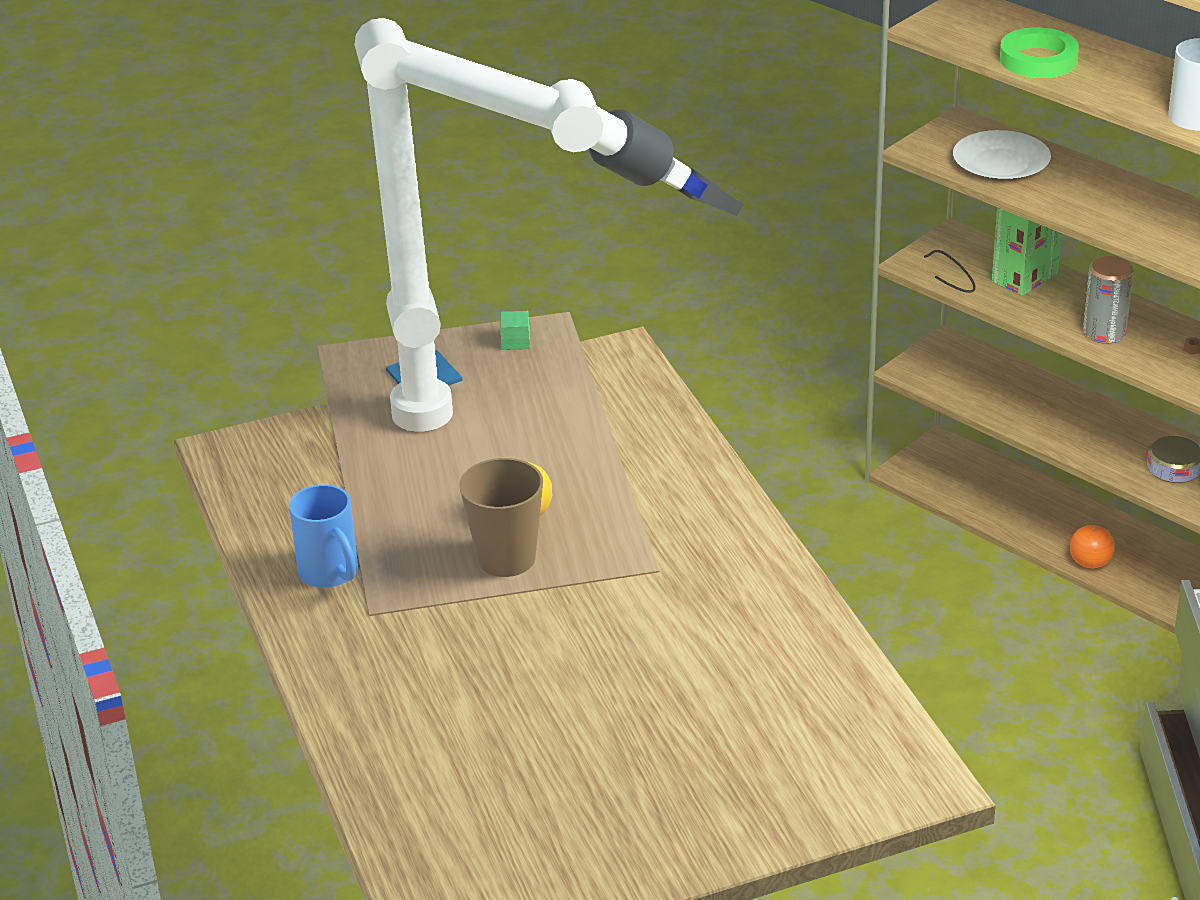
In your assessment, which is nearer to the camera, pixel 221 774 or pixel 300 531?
pixel 300 531

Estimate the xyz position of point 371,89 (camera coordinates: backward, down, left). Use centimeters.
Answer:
(-266.3, -38.3, 24.3)

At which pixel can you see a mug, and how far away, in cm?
(323, 535), 264.9 cm

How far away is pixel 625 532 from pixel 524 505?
0.164 metres

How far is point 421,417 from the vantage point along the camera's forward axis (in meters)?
2.893

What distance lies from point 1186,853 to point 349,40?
3.017 m

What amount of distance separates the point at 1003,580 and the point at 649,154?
5.308 ft

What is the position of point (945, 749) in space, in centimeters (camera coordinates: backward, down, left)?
(-245.9, 29.4, -33.9)

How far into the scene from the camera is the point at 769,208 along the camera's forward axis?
16.550 feet

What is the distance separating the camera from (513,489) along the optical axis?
106.50 inches

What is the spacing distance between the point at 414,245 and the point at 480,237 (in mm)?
2223

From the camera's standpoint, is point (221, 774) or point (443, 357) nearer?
point (443, 357)

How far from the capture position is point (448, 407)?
114.59 inches

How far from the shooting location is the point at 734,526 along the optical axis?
2.753 metres

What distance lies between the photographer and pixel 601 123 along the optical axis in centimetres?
259.4

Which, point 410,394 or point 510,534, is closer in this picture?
point 510,534

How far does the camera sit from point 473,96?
262.0 centimetres

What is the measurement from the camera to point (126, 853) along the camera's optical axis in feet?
6.598
